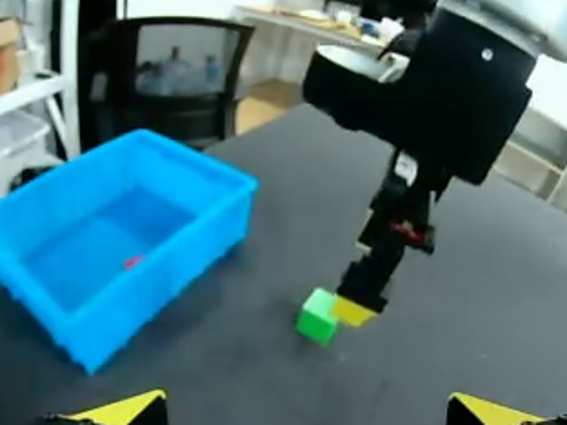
Where in the image can you see any box? (x=137, y=320)
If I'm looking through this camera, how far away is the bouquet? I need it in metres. I'd need a view that shows the bouquet, and this one doesn't.
